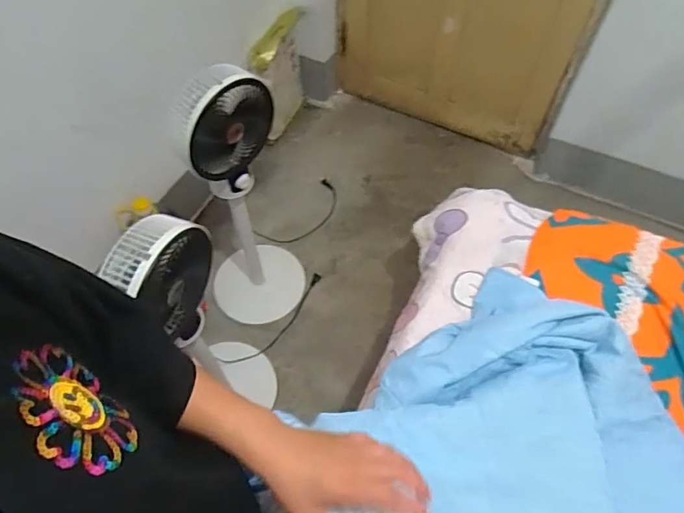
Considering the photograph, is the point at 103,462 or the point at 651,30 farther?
the point at 651,30

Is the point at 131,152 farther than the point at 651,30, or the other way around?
the point at 651,30

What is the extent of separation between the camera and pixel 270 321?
1614 millimetres

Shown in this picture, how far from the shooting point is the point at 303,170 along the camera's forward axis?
1.927 m

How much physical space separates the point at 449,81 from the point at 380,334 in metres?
1.046

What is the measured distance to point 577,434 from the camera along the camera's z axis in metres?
0.803

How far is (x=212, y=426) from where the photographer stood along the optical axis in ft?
1.427

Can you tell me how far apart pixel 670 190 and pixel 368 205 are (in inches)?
41.54

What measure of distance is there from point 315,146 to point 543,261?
47.05 inches

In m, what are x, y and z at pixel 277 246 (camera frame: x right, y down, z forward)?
(-0.222, -0.035, 1.737)

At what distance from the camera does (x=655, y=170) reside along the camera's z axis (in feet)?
5.742

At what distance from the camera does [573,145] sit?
1812mm

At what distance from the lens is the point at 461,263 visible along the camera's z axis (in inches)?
43.02

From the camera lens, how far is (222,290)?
1.657 meters

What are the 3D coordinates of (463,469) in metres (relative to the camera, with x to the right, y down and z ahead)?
(0.183, 0.322, 0.767)

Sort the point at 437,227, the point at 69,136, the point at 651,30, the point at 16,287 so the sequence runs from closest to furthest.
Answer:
the point at 16,287 → the point at 69,136 → the point at 437,227 → the point at 651,30

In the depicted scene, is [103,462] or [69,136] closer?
[103,462]

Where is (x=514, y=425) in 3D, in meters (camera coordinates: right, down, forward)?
(0.276, 0.270, 0.816)

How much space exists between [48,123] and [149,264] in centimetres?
53.6

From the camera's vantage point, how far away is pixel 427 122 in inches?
82.88

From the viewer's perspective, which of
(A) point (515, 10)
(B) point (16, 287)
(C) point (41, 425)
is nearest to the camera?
(C) point (41, 425)

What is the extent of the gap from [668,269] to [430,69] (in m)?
1.261

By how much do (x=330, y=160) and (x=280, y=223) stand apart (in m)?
0.377
